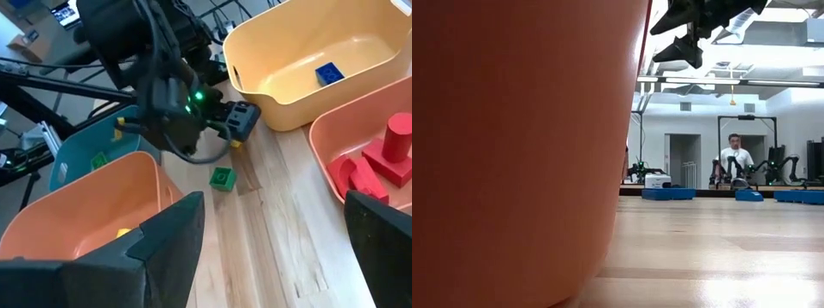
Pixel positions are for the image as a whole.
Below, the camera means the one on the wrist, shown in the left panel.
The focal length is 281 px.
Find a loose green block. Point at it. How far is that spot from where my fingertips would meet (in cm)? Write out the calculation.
Where the fingertips would meet: pixel (272, 204), depth ≈ 10.9 cm
Loose green block: pixel (222, 179), depth ≈ 44.3 cm
Ahead = object depth − fingertip depth = 44.3 − 10.9 = 33.4 cm
Right of the fingertips ≈ -4.7 cm
Down from the fingertips ≈ 1.8 cm
Straight-line distance = √(ahead² + right² + down²) = √(33.4² + (-4.7)² + 1.8²) = 33.8 cm
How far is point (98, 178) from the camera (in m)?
0.427
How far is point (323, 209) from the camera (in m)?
0.379
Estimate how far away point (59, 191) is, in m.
0.428
